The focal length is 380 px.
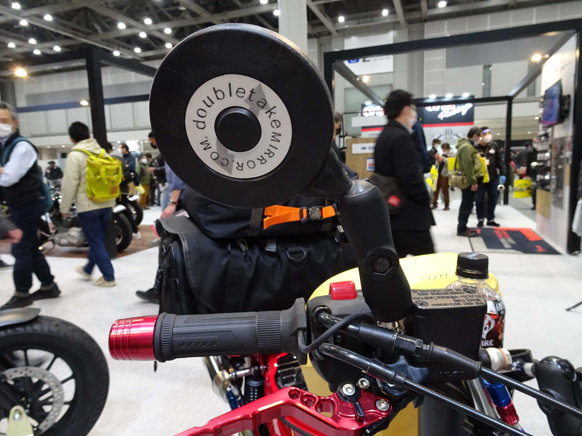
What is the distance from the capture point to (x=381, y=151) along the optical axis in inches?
79.8

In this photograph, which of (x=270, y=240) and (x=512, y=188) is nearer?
(x=270, y=240)

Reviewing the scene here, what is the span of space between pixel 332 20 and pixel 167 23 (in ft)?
13.7

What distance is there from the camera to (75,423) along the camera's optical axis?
1.16 metres

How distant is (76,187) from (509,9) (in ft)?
34.9

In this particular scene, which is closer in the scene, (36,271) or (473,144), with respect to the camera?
(36,271)

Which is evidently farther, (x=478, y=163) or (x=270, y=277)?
(x=478, y=163)

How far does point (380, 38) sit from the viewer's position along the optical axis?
8.82 metres

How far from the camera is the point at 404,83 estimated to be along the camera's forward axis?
10445mm

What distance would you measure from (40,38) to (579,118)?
12659 millimetres

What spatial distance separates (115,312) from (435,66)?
10348 mm

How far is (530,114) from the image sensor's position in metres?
11.1

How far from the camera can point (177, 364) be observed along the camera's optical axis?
1.83 meters

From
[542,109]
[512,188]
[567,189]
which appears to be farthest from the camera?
[512,188]

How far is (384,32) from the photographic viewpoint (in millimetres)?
9867

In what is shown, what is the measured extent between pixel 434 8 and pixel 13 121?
394 inches

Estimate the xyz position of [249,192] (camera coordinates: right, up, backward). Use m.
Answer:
(-0.04, 0.03, -0.37)

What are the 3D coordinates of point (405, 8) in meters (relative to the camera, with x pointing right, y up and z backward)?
(2.93, 5.35, -9.61)

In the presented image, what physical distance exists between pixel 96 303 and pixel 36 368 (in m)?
1.64

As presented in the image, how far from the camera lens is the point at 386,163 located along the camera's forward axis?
6.64 ft

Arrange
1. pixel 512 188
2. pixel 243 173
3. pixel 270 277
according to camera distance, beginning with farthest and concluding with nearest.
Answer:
pixel 512 188 > pixel 270 277 > pixel 243 173

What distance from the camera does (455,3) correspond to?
356 inches

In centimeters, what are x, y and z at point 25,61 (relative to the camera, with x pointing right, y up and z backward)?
(-296, 174, -420)
